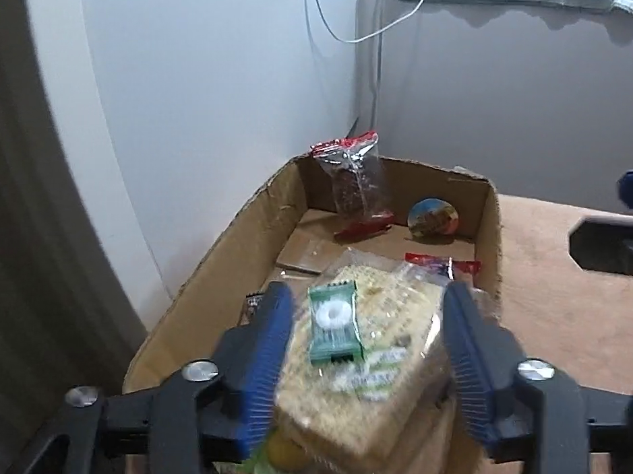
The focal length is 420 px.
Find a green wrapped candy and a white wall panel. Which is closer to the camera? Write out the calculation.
Green wrapped candy: pixel (334, 322), depth ~ 19.2 cm
White wall panel: pixel (187, 8), depth ~ 25.1 cm
Compare the depths: 19.2 < 25.1
Answer: green wrapped candy
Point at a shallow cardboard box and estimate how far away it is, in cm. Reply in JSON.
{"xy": [494, 210], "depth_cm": 29.5}
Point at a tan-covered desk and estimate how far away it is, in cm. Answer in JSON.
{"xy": [612, 345], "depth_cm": 25.4}
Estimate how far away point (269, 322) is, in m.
0.096
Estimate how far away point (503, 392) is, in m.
0.072
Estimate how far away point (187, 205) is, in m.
0.297
